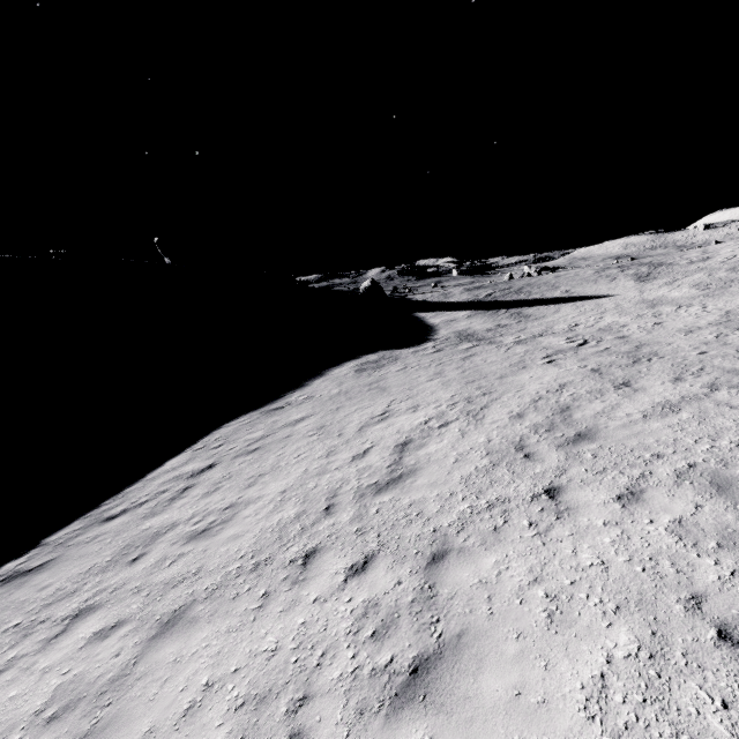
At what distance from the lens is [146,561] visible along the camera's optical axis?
24.6ft

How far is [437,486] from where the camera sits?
23.7 feet

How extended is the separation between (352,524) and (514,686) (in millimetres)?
3732

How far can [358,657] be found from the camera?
4.21 metres

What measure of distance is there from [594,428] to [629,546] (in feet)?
12.5

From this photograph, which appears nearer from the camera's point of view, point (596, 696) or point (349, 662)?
point (596, 696)

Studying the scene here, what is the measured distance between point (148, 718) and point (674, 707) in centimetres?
527

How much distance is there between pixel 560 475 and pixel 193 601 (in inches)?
256

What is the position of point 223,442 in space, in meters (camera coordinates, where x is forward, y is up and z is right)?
(13.39, -2.66, -5.29)

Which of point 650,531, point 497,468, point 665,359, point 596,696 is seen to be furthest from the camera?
point 665,359

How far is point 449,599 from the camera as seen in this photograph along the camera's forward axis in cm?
461

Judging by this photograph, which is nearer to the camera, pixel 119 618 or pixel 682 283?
pixel 119 618

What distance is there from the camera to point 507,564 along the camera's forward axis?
490 cm

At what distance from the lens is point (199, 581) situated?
6.41 meters

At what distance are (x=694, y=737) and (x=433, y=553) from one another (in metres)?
3.09

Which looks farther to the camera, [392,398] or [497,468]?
[392,398]

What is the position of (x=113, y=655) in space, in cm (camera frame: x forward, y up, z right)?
(529, -409, -366)

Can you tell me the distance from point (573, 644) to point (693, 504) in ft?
9.49

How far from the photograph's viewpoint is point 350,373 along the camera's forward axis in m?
19.9

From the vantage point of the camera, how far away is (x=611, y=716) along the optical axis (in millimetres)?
3027

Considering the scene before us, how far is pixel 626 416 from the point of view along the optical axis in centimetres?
814

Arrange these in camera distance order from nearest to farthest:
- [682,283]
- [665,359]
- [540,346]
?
[665,359], [540,346], [682,283]

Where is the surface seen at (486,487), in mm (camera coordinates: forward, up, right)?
(6723, -2153, 2132)
